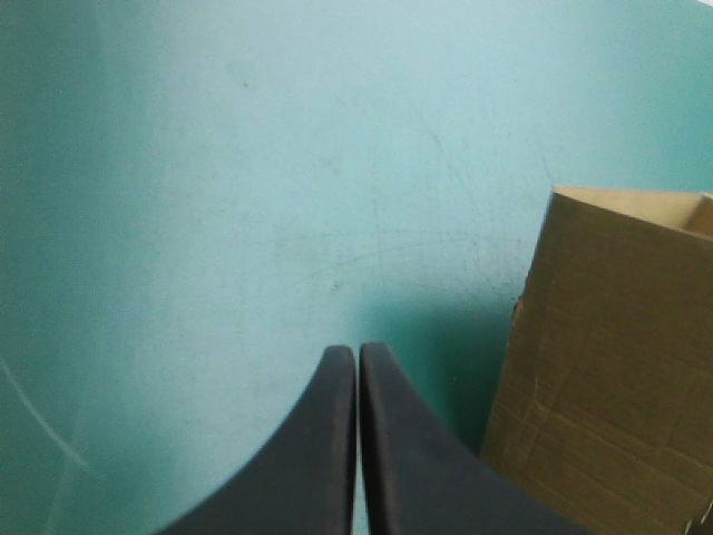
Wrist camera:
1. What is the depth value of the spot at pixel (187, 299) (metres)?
0.299 m
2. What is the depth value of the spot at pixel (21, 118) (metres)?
0.297 m
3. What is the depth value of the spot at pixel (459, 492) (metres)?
0.066 m
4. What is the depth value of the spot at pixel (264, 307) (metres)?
0.315 m
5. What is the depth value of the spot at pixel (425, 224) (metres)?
0.382 m
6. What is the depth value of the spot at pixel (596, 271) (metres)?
0.232 m
